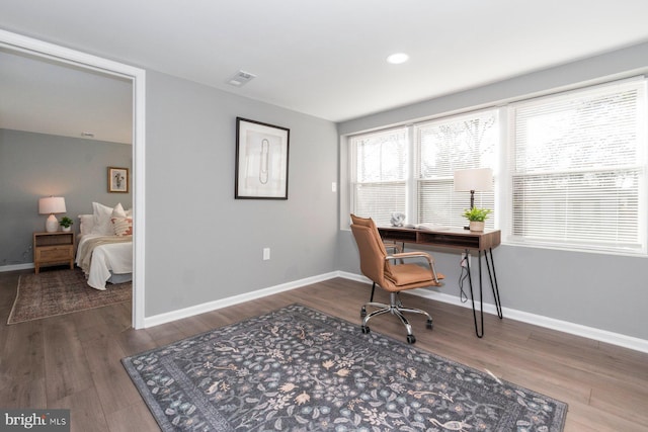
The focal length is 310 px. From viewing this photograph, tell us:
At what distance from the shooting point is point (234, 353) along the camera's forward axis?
223cm

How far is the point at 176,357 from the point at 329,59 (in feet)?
8.37

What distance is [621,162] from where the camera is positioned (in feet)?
7.95

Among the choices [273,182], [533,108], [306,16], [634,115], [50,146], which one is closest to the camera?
[306,16]

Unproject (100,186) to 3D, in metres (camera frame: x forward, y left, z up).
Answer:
(5.76, 4.19, 0.55)

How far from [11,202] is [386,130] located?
5983 mm

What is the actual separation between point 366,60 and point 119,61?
6.64 ft

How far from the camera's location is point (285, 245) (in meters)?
3.86

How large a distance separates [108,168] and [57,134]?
0.90m

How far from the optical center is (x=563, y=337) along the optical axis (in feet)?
8.27

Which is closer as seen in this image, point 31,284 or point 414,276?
point 414,276

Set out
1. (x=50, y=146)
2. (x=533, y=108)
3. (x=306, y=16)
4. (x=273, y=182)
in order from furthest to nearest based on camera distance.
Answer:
(x=50, y=146), (x=273, y=182), (x=533, y=108), (x=306, y=16)

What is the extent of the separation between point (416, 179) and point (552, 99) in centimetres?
146

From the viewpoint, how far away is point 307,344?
238cm

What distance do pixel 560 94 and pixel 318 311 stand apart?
2.97 metres

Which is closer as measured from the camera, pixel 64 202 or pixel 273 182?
pixel 273 182

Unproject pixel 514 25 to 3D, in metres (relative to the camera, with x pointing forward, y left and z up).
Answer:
(2.02, -1.25, 1.25)

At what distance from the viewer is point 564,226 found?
2.70m

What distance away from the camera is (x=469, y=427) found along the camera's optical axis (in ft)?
4.95

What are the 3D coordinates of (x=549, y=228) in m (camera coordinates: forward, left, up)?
(2.79, -2.04, -0.11)

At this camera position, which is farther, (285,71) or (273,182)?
(273,182)

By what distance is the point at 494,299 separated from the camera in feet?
9.91

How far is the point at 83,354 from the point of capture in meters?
2.22
